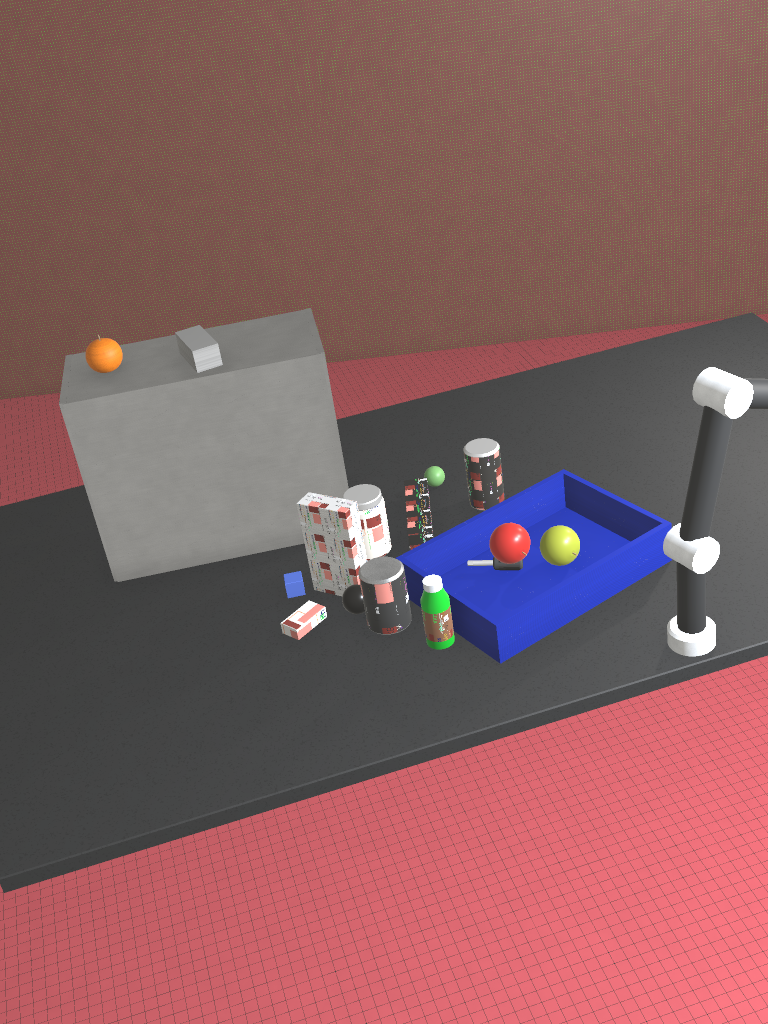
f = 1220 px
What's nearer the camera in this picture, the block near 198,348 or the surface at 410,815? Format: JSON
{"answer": "block near 198,348"}

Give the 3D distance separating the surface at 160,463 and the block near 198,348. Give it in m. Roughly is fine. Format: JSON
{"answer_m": 0.2}

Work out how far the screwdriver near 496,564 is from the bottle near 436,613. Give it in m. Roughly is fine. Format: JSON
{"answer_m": 0.2}

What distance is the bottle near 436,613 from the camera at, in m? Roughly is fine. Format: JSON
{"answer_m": 1.9}

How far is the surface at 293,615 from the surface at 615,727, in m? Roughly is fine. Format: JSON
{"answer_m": 1.2}

